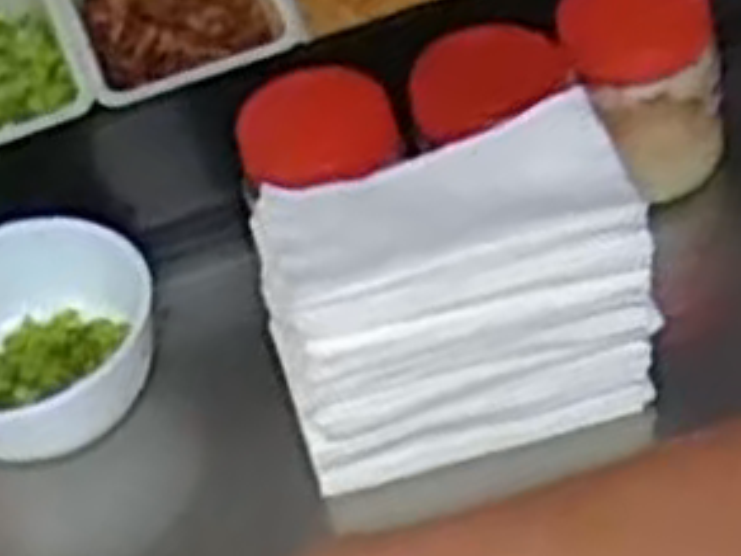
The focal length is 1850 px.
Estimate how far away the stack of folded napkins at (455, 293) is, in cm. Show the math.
Opposite edges: (276, 354), (653, 237)
True span: about 14.9 cm
Apparent span = sqrt((653 - 276)^2 + (354 - 237)^2) = 395 px
Depth = focal length * true span / apparent span = 1850 * 14.9 / 395 = 69.8 cm
